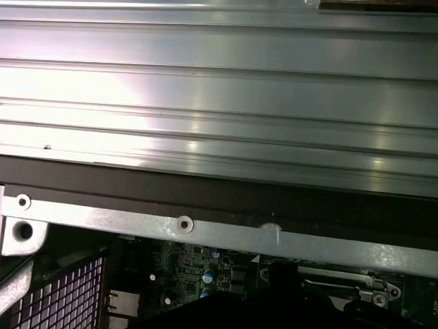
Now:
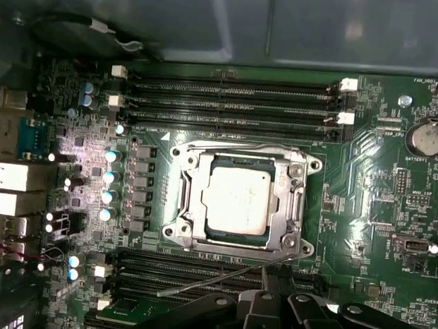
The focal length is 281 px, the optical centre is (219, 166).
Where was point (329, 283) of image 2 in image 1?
out of view
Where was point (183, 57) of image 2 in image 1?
hidden
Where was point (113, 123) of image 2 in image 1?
hidden
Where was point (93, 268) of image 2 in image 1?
out of view
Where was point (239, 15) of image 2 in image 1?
hidden
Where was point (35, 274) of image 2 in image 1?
out of view
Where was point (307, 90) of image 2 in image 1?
hidden
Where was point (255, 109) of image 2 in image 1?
hidden
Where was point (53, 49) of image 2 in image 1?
hidden
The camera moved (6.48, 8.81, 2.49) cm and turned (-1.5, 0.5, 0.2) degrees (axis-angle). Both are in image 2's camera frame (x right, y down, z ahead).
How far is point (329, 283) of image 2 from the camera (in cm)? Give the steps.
Match in image 1: out of view, so can't triangulate
Depth by eye ≈ 18.0 cm
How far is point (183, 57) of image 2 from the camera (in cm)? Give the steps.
Match in image 1: hidden, so can't triangulate
Depth by eye ≈ 19.3 cm
